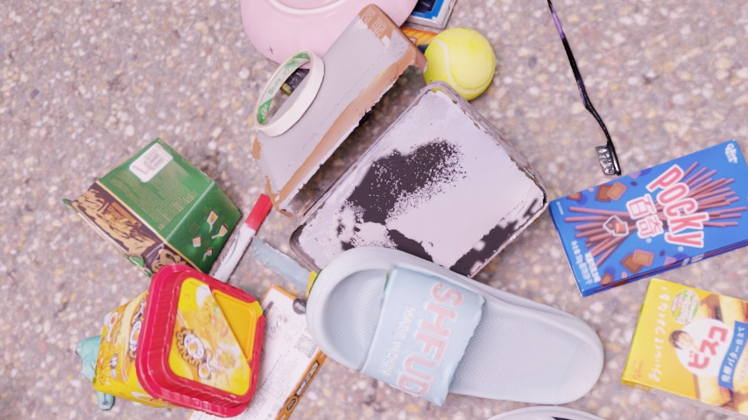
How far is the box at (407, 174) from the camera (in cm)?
67.0
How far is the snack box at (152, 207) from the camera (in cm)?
74.9
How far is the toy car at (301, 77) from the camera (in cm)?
77.6
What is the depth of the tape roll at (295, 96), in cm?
73.4
